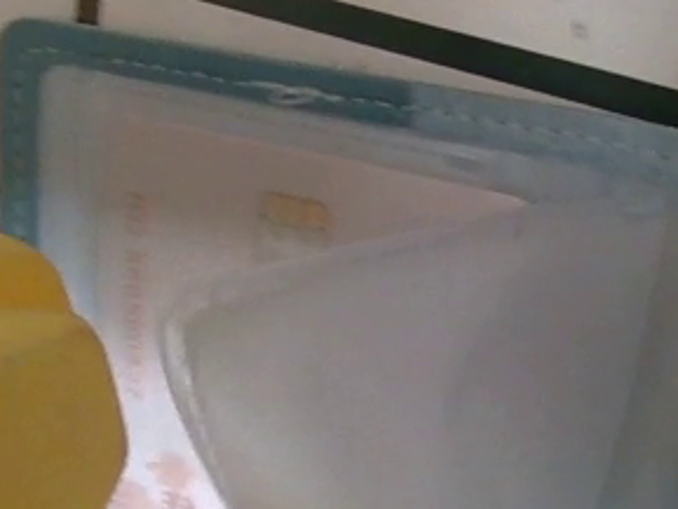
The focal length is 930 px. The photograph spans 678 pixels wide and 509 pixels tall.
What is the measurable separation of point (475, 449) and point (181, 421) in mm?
39

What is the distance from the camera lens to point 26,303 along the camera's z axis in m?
0.085

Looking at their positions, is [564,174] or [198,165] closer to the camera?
[564,174]

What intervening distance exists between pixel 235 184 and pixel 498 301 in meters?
0.038

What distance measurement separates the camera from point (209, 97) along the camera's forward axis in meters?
0.122

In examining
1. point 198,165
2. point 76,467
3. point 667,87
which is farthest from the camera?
point 198,165

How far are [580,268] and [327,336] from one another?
0.032 m

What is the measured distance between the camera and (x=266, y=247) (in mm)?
121

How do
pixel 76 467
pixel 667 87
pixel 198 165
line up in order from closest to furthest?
pixel 76 467, pixel 667 87, pixel 198 165

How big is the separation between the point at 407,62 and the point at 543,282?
3.0 centimetres

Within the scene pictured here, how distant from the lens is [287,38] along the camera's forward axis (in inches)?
4.54

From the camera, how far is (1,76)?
13.6 centimetres

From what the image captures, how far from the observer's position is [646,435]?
0.101 m

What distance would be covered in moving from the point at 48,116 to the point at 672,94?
83 mm

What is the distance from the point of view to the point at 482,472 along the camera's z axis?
107mm

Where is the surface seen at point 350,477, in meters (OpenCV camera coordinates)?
(0.001, 0.026, 0.108)

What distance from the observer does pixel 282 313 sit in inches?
4.58

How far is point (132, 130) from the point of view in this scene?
12.8 cm

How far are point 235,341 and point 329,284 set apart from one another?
14mm

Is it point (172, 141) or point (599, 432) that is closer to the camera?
point (599, 432)

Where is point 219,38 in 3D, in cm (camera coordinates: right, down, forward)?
(-1.4, -2.6, 11.9)

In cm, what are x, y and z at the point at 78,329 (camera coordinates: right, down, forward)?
(-2.0, 0.6, 7.5)
